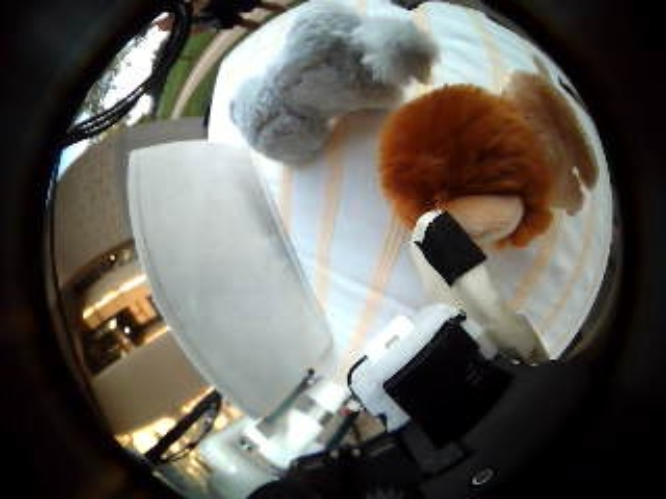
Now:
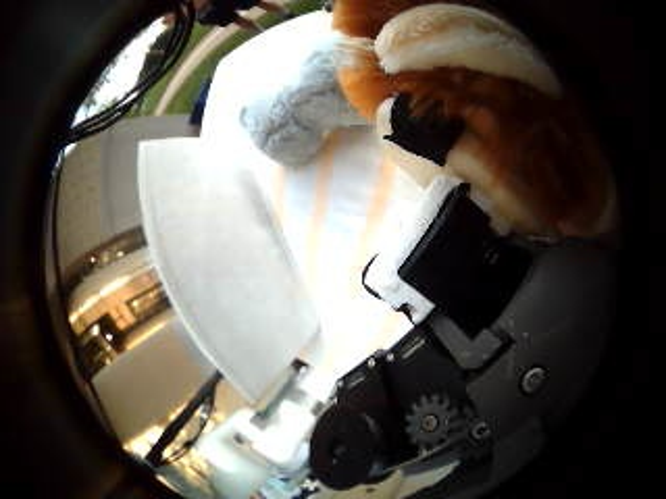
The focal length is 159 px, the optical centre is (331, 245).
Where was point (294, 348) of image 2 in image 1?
[302, 365]
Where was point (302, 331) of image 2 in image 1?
[312, 349]
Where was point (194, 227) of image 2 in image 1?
[188, 240]
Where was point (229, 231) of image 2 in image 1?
[228, 243]
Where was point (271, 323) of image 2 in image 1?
[275, 341]
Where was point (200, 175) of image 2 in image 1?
[196, 182]
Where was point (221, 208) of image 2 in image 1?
[219, 217]
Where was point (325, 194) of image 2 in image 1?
[335, 197]
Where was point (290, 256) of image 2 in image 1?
[299, 267]
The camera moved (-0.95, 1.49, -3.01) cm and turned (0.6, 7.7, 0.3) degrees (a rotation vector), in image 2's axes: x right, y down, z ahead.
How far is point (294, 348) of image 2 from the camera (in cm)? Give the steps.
Same point in image 1: (302, 365)
Lens distortion: too large to triangulate
Depth ≈ 19.4 cm
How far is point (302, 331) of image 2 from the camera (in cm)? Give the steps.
Same point in image 1: (312, 349)
Lens distortion: too large to triangulate
Depth ≈ 21.4 cm
